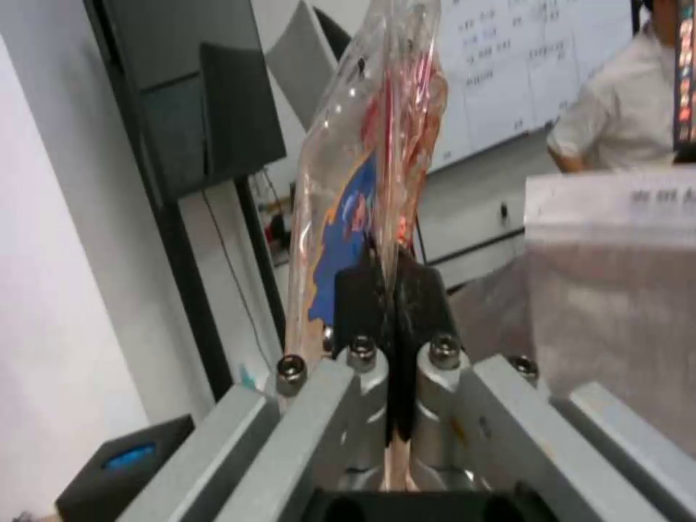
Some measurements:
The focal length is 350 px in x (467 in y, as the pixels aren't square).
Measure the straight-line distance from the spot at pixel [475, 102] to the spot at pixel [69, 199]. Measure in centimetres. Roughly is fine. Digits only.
256

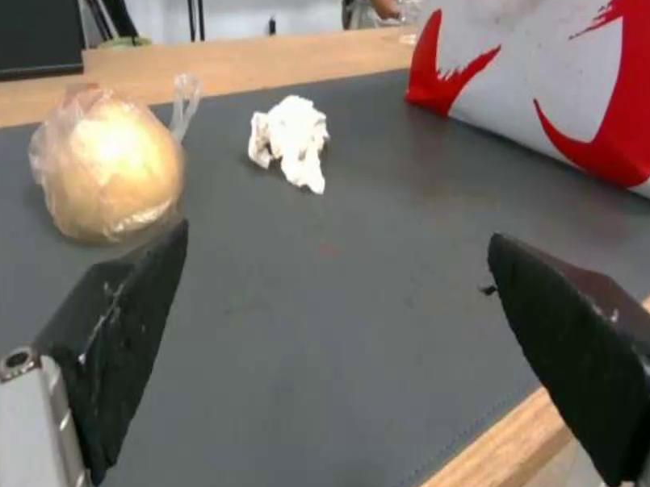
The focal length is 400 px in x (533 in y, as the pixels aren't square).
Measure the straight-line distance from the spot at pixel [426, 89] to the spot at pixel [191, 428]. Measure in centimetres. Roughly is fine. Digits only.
39

